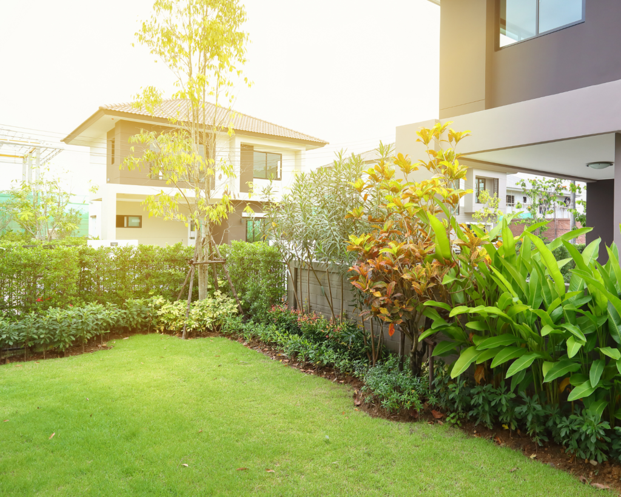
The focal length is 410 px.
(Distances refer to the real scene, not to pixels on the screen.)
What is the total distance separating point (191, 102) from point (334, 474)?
732cm

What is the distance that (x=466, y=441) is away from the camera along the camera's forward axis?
3494 millimetres

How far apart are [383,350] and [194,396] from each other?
7.65ft

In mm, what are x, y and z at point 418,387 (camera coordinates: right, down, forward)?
(1094, 1404, 4141)

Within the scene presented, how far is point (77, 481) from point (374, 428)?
7.88ft

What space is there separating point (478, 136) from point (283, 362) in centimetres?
438

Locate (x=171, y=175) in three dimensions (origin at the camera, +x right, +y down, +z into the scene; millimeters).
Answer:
(-2691, -1413, 7953)

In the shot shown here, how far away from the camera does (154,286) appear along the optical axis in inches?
311

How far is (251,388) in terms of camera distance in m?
4.71

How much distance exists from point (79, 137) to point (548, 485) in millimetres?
23622

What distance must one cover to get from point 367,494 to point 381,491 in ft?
0.36

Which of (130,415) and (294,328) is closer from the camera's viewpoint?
(130,415)

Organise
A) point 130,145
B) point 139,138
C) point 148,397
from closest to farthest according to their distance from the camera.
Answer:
1. point 148,397
2. point 139,138
3. point 130,145

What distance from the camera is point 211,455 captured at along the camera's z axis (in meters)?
3.25

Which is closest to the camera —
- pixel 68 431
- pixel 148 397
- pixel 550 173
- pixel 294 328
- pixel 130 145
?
pixel 68 431

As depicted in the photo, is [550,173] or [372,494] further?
[550,173]

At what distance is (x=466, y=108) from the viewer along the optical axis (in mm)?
6801

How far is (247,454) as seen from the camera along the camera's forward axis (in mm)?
3270

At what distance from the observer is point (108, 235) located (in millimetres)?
18016

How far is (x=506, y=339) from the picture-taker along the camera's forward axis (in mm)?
3398

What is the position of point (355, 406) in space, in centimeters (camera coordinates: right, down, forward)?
(47, 165, 429)

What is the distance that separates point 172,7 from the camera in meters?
7.59

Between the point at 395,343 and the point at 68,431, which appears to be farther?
the point at 395,343
